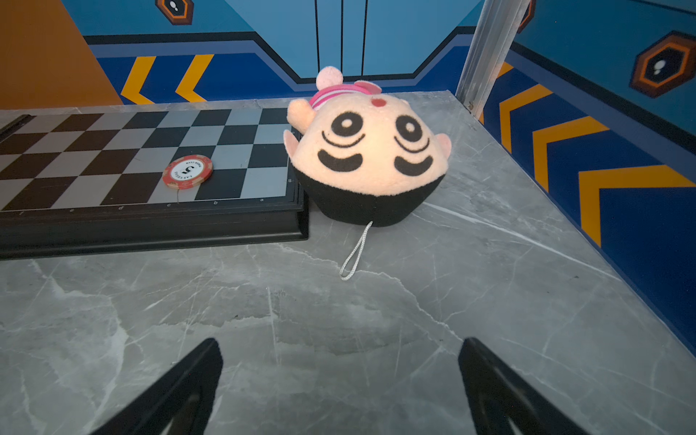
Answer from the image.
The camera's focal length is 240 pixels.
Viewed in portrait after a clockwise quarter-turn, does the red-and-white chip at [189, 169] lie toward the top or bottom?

top

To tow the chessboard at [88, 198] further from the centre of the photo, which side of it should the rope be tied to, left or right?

left

